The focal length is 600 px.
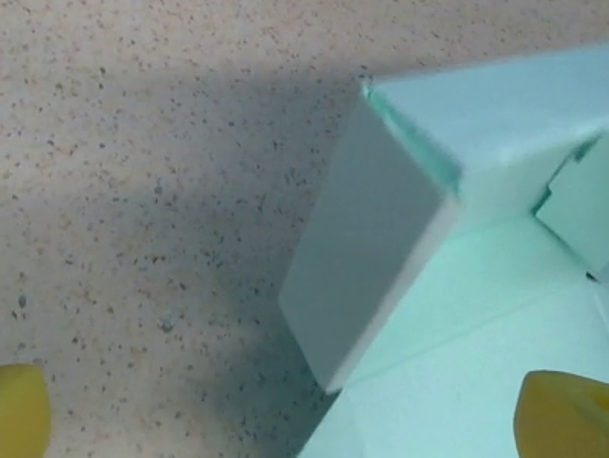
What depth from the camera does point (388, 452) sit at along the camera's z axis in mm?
218

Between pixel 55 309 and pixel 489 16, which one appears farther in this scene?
pixel 489 16

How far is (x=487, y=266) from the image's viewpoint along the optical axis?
266 mm

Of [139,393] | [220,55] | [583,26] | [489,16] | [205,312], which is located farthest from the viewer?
[583,26]

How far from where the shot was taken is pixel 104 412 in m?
0.25

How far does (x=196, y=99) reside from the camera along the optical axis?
340 millimetres

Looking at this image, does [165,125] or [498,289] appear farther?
[165,125]

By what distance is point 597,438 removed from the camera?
0.249ft

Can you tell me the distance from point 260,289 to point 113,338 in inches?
2.89

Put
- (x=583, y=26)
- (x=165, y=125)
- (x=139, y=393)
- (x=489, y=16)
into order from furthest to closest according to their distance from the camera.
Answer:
(x=583, y=26) > (x=489, y=16) > (x=165, y=125) > (x=139, y=393)

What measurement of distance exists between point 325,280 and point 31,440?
113 mm

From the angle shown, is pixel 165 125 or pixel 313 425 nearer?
pixel 313 425

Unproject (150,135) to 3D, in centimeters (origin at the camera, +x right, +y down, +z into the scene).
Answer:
(-8.5, -5.1, 31.9)

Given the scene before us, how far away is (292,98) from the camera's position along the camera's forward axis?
0.36 metres

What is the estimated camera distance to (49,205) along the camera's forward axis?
0.28m

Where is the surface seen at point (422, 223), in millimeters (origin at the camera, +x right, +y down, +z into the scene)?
(28, -1, 144)

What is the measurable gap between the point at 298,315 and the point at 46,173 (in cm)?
15.9

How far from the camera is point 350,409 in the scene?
0.22 m

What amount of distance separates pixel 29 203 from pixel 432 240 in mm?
212

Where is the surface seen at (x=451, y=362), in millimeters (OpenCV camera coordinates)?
(57, 52, 241)

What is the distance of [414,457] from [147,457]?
0.11 m

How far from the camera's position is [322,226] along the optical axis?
0.18m
